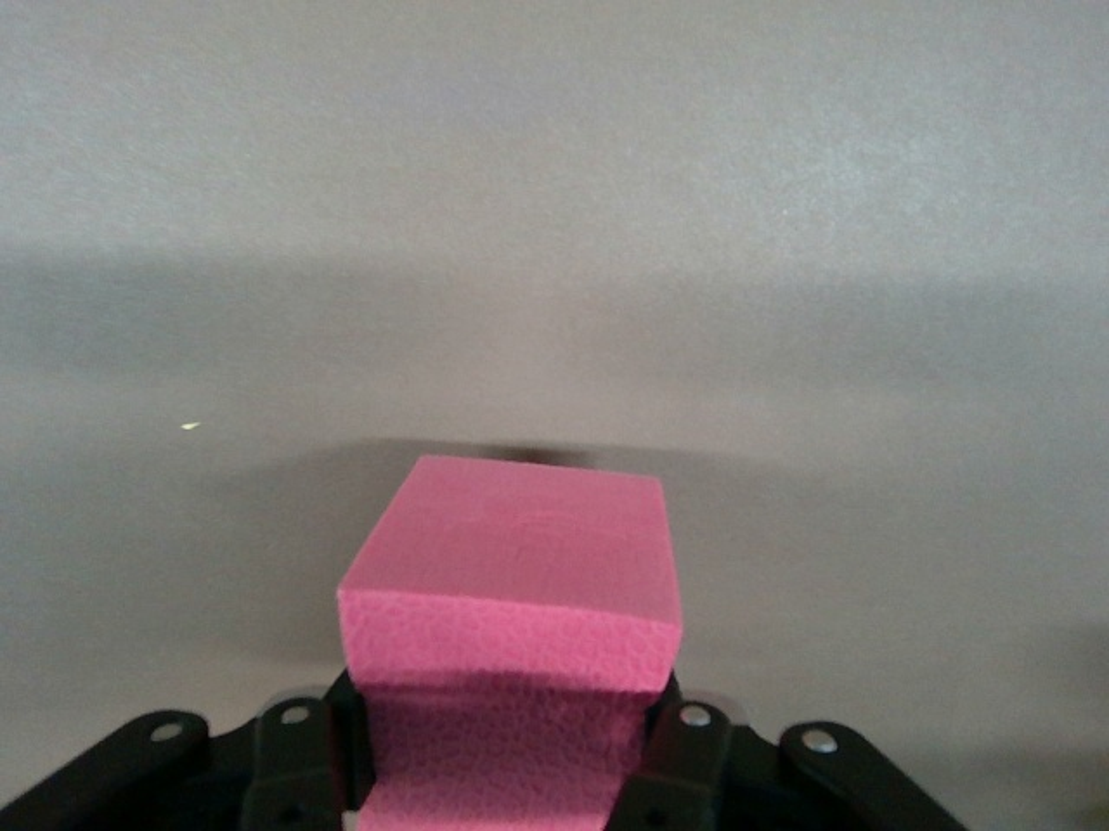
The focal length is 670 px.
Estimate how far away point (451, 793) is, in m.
0.13
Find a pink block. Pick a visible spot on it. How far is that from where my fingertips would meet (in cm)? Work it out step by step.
Where the fingertips would meet: at (517, 676), depth ≈ 16.4 cm
Pink block: at (510, 610), depth ≈ 11.3 cm
Ahead = object depth − fingertip depth = 11.3 − 16.4 = -5.1 cm
Right of the fingertips ≈ 0.2 cm
Down from the fingertips ≈ -3.1 cm
Distance = √(ahead² + right² + down²) = √((-5.1)² + 0.2² + (-3.1)²) = 6.0 cm
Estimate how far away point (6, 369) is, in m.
0.18
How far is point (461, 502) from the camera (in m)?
0.14
